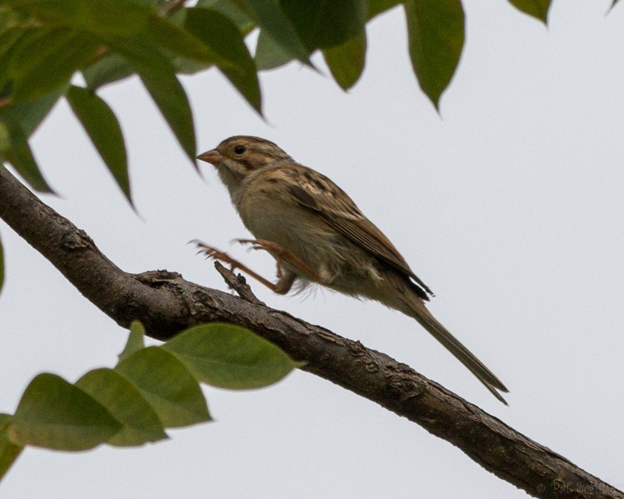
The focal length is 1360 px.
[request] Camera distance of the bird, in mm?
[reply] 452
[request] Which is nearer to us in this shot, the spot at pixel (321, 36) or the spot at pixel (118, 280)?
[reply] spot at pixel (321, 36)
[request] What's the camera depth reading for the spot at pixel (308, 27), in mm?
[reply] 230
[request] What's the camera depth reading for the spot at pixel (323, 369), in mm?
[reply] 345
